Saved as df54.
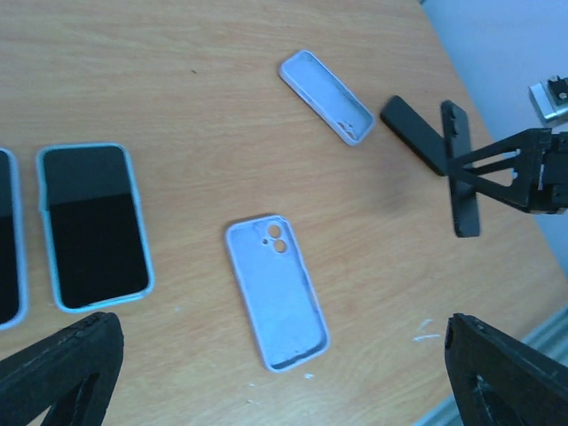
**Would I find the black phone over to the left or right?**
left

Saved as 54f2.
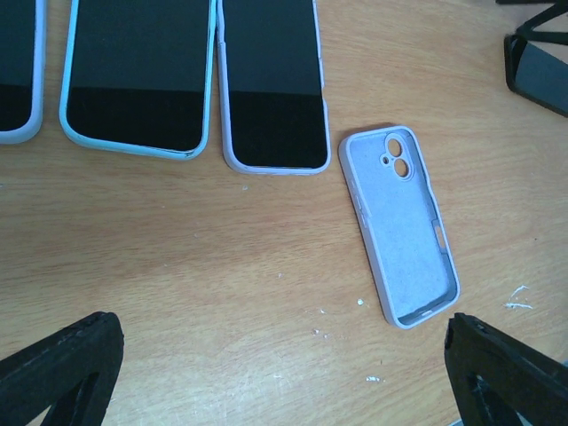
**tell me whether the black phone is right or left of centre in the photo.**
left

